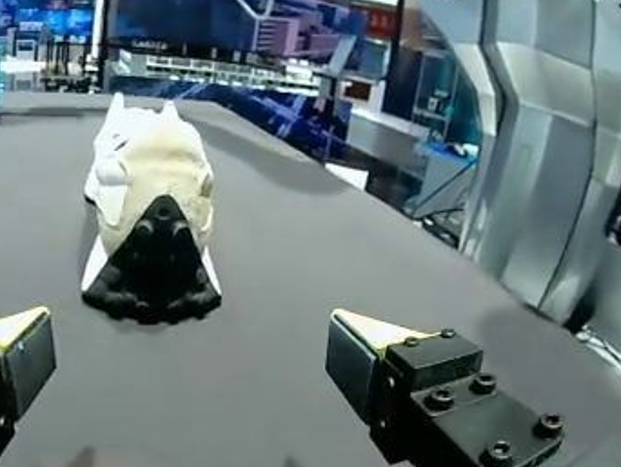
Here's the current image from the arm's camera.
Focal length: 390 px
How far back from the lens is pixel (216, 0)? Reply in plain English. From the lens, pixel (216, 0) is about 2.25m away.
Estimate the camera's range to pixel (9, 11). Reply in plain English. Along the camera's viewing axis, pixel (9, 11) is 3.53m out.
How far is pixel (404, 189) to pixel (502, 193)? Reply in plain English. Pixel (502, 193) lies at a distance from pixel (404, 189) of about 2.14m.
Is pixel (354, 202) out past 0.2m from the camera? Yes.
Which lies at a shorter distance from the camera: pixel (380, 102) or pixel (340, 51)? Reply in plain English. Of the two, pixel (380, 102) and pixel (340, 51), the one nearest the camera is pixel (340, 51).
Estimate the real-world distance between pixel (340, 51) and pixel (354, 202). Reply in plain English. A straight line from pixel (340, 51) to pixel (354, 202) would be 2.49m long.
